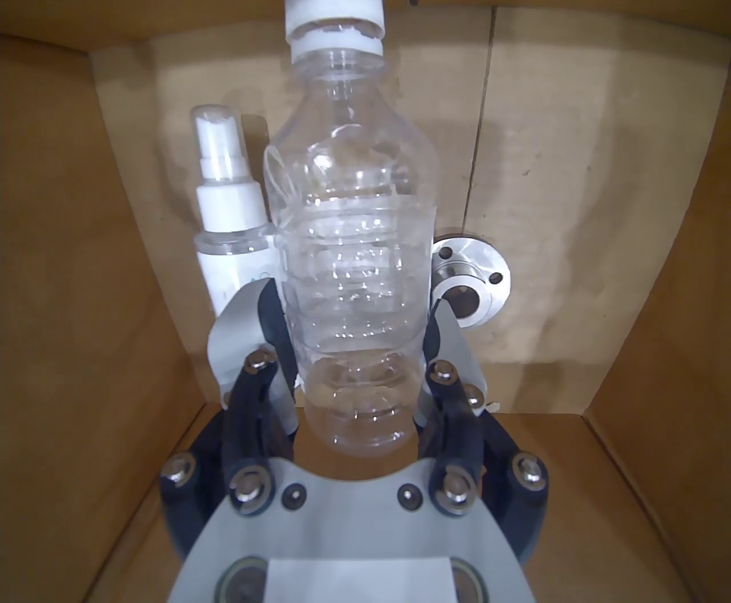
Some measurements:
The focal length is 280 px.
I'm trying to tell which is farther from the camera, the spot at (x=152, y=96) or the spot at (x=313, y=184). the spot at (x=152, y=96)
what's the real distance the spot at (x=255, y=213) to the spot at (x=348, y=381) approx. 76 millimeters
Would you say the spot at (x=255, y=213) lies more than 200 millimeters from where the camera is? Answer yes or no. no
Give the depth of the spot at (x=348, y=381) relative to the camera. approx. 106 millimeters
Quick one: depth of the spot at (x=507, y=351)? approx. 169 millimeters
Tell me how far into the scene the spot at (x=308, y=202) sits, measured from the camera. approx. 81 millimeters
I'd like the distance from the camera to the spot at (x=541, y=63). approx. 103 millimeters
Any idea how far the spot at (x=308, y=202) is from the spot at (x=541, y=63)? approx. 116 millimeters
